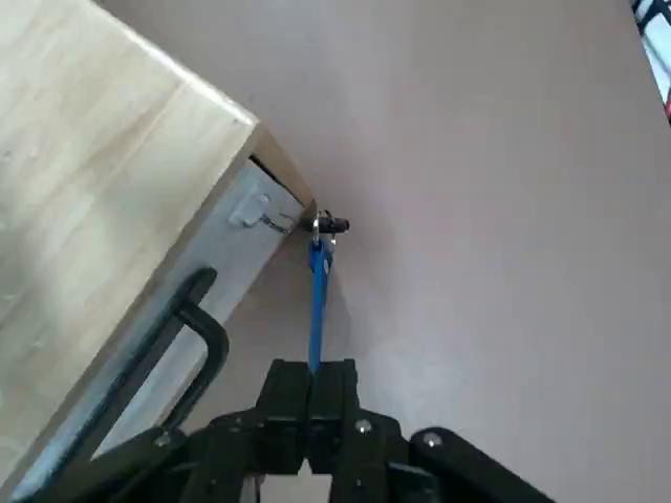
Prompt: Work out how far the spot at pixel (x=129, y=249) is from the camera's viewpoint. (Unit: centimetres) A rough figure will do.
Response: The spot at pixel (x=129, y=249) sits about 15 cm away.

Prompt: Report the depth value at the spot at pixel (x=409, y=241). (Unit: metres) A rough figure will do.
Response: Depth: 0.35 m.

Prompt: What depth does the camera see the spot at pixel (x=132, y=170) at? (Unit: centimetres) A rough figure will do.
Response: Estimated at 15 cm.

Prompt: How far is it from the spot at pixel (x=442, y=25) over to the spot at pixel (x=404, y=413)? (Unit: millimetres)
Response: It's about 341 mm.

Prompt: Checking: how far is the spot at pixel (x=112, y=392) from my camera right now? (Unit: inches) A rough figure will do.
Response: I'd estimate 7 in.

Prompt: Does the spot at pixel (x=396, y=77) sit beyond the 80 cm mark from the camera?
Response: No

